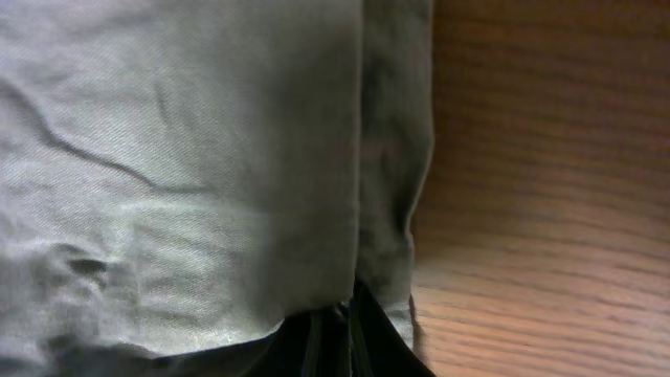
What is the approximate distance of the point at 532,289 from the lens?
92mm

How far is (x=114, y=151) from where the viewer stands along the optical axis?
0.09 metres

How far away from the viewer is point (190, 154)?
0.282ft

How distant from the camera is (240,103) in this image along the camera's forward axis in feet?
0.26

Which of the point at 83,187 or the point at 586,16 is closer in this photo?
the point at 586,16

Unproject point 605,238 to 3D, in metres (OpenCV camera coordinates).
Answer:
(0.068, 0.013, 0.084)

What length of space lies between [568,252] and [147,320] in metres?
0.12

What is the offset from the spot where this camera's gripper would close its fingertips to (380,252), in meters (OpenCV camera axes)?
(0.013, -0.017, -0.004)

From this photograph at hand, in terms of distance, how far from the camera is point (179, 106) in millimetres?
82

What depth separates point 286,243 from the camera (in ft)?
0.31

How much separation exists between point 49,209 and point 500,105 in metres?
0.12

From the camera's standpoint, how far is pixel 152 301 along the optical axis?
4.11 inches

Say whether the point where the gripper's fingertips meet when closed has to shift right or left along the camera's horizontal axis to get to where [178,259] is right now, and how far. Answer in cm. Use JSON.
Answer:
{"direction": "left", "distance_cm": 4.4}

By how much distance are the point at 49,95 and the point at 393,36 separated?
8.5 cm

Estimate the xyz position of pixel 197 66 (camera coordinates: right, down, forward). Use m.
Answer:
(-0.031, -0.028, 0.078)

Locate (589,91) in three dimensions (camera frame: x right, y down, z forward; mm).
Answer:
(54, -20, 70)

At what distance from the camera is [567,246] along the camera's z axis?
0.09 meters

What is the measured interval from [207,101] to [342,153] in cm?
3.5

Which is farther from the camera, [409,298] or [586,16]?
[409,298]

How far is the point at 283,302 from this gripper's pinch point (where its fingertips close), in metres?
0.01

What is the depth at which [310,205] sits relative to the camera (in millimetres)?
89

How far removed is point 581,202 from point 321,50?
7.0 cm

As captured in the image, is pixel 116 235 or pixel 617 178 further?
pixel 116 235

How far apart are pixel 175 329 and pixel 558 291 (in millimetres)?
114
